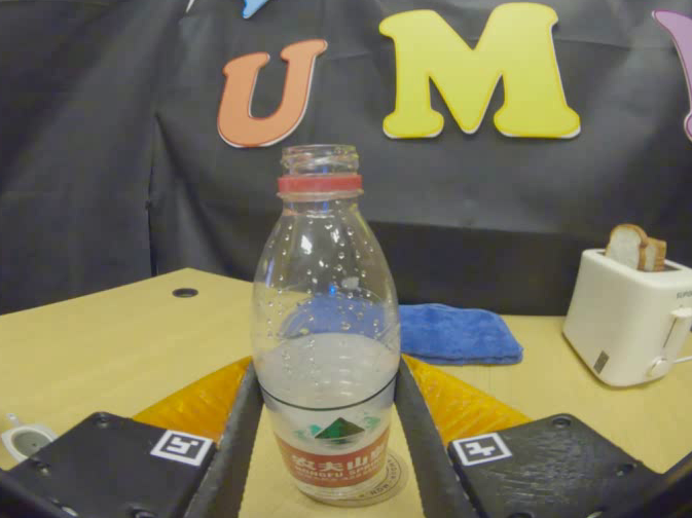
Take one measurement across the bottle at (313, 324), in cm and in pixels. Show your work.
Physical size ≈ 5.5 cm
Opposite edges: (252, 324), (398, 324)
Apparent size = 398 - 252 = 146 px
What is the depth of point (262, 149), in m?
0.781
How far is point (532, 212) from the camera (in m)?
0.506
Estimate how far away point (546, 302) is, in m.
0.516
